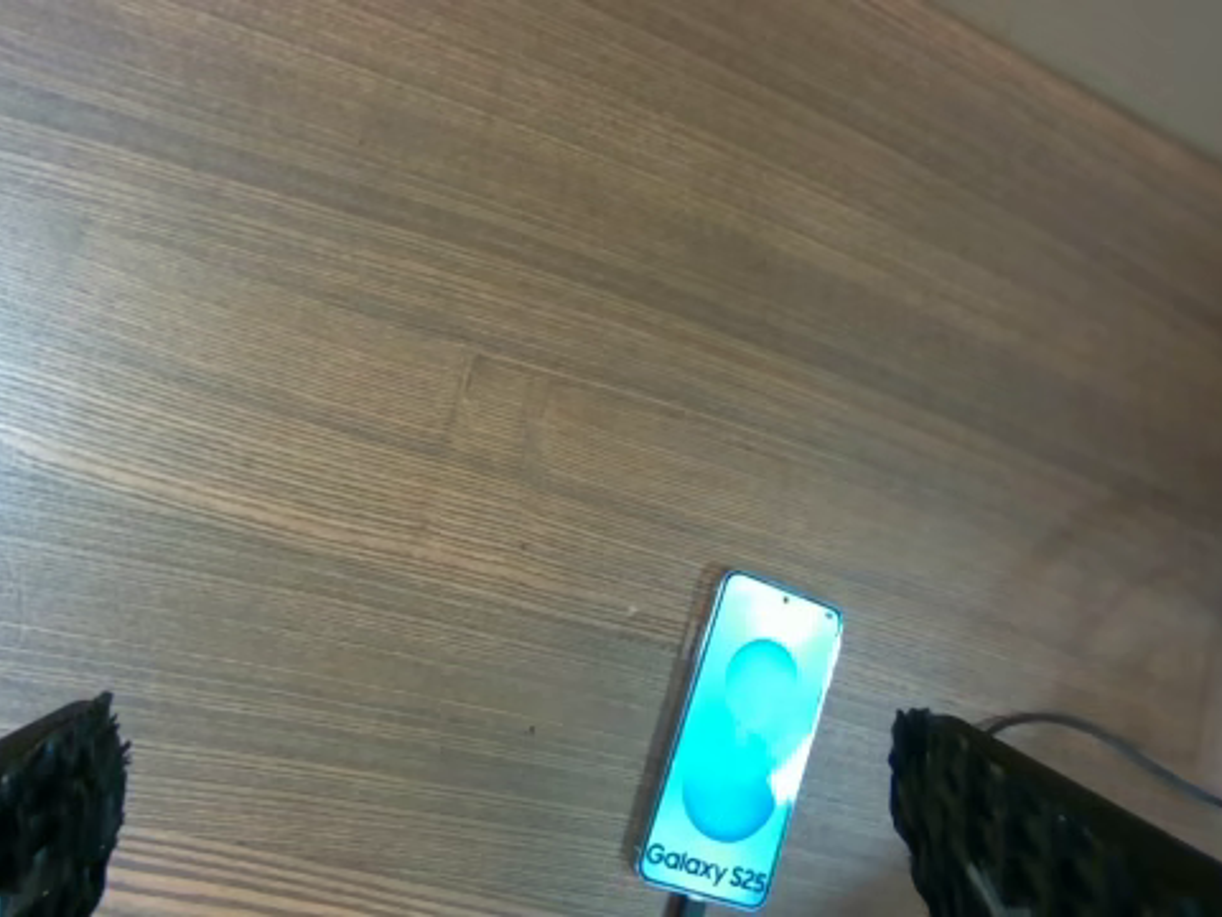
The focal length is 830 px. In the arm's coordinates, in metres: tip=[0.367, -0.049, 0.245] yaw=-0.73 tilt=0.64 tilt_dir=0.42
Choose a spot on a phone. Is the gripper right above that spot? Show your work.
Phone: at (767, 650)
Going straight down, the gripper lands at: (337, 614)
Gap right in the image: about 0.201 m
Gap up in the image: about -0.019 m
Image right, in the arm's axes = (cos(yaw), sin(yaw)) = (cos(-0.73), sin(-0.73)) = (0.745, -0.667)
Image up, in the arm's axes = (-sin(yaw), cos(yaw)) = (0.667, 0.745)
Move = gap right * image right + gap up * image up = 0.201 * (0.745, -0.667) + (-0.019) * (0.667, 0.745) = (0.137, -0.148) m
New position = tip + move = (0.367, -0.049) + (0.137, -0.148) = (0.504, -0.197) m
Distance to move = sqrt(0.137^2 + (-0.148)^2) = 0.202 m
Lined up (within 0.02 m)? 0.202 >= 0.02, so no
